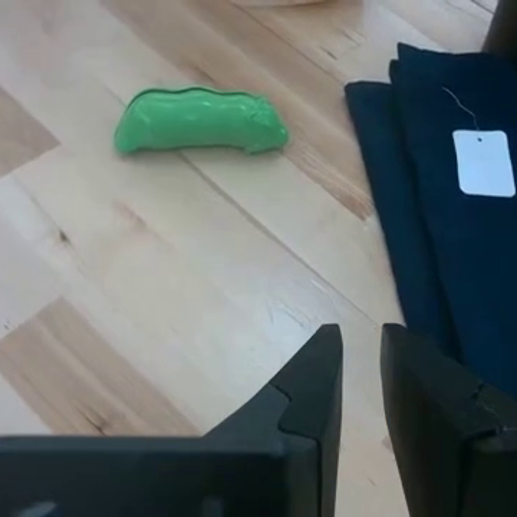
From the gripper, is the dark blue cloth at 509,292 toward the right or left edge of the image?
Right.

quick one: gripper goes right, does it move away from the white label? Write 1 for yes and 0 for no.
0

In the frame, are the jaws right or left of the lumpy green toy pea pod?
Right.

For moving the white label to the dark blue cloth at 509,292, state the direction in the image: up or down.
Down.

